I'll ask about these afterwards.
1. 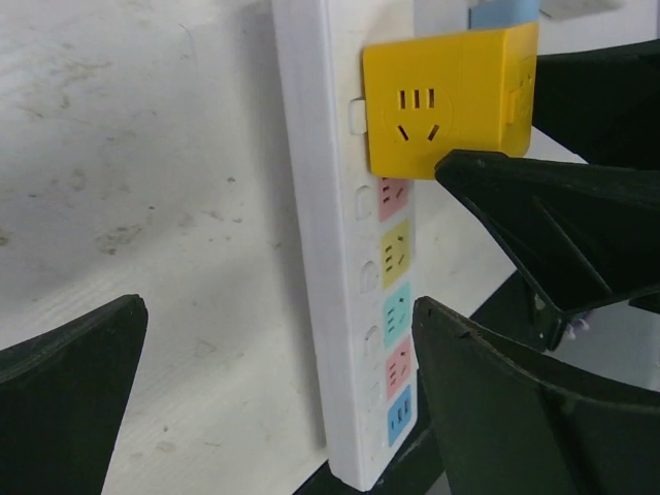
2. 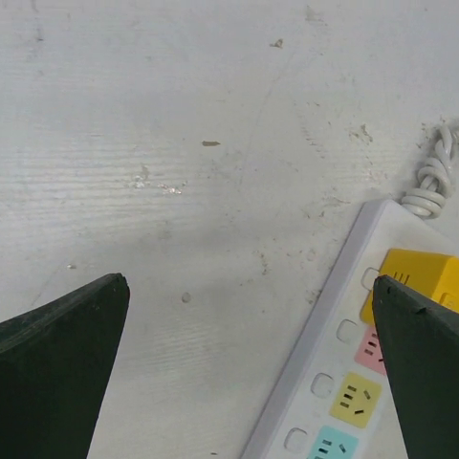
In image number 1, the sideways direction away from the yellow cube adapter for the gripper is left.
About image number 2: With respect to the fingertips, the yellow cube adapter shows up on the right side of the frame.
